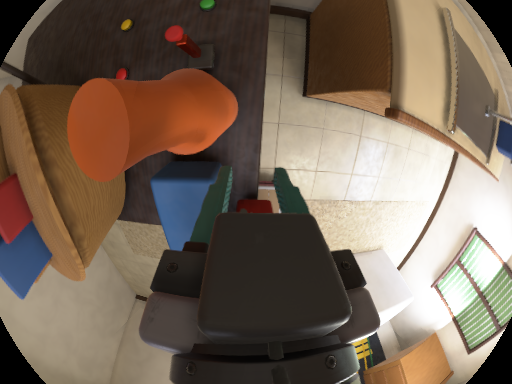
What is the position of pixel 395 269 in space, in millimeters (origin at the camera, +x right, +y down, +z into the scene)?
(1808, 1004, 1542)

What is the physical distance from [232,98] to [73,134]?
0.785 feet

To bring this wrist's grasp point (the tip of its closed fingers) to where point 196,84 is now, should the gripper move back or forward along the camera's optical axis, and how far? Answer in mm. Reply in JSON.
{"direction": "back", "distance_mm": 29}

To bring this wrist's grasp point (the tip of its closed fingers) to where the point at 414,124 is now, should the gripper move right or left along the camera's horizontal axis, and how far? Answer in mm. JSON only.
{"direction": "right", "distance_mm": 422}

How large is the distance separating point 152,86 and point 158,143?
39mm

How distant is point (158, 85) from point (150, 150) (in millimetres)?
46

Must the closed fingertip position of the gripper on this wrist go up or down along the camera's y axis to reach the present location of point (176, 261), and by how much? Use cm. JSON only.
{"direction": "down", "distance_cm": 4.4}

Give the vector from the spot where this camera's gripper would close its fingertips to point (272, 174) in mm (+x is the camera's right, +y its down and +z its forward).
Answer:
(135, -123, 1199)

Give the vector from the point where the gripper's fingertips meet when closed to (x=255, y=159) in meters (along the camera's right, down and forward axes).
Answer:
(0.002, -0.058, 0.229)

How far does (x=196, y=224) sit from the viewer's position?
90 mm

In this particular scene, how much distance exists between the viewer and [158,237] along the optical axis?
1656 mm

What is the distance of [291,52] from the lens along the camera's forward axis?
0.916m

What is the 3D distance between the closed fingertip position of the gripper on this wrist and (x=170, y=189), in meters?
0.213

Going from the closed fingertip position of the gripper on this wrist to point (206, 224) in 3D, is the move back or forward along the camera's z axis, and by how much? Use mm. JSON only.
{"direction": "back", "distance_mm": 78}

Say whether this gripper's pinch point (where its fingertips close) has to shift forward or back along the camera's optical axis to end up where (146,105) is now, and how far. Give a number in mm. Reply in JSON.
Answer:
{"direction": "back", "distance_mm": 99}

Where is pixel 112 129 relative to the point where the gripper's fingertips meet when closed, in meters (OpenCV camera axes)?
(-0.064, -0.011, -0.111)

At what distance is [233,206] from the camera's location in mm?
456

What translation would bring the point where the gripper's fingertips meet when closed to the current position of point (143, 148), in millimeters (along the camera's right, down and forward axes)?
(-58, -6, -90)

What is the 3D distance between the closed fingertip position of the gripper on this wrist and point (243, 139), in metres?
0.230

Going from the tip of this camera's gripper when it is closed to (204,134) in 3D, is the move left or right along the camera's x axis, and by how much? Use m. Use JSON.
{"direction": "left", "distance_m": 0.052}
